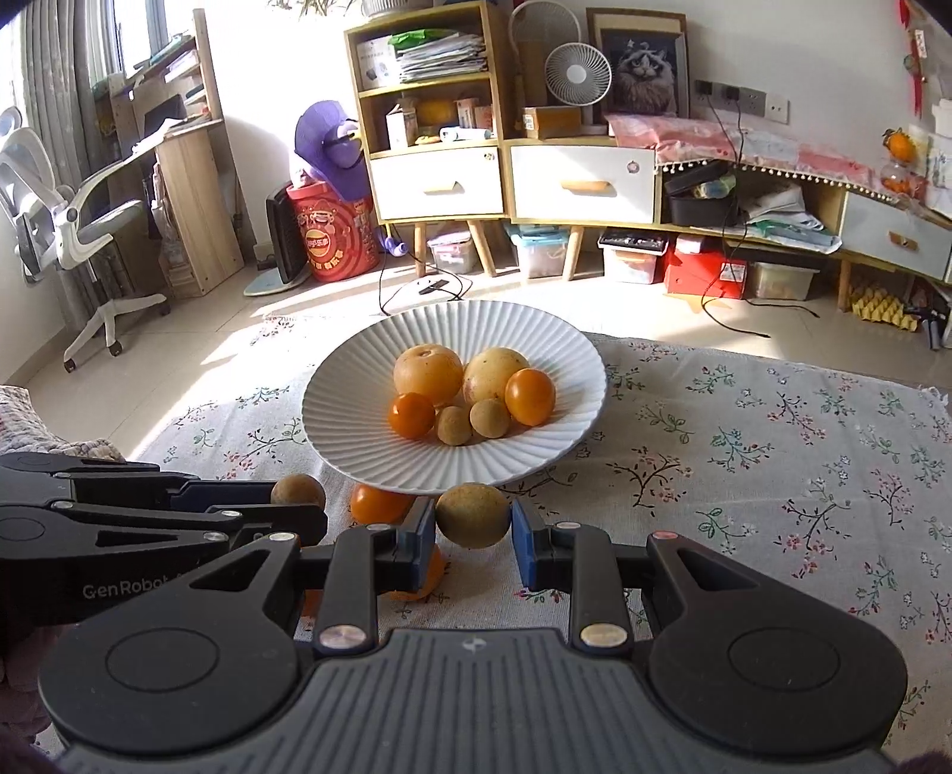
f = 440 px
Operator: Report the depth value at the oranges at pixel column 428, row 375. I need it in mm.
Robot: Around 297 mm.
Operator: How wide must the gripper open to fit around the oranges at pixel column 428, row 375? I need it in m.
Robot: It's about 0.049 m across.
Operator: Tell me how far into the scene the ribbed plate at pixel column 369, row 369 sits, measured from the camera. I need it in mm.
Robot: The camera is 339 mm from the ribbed plate at pixel column 369, row 369.
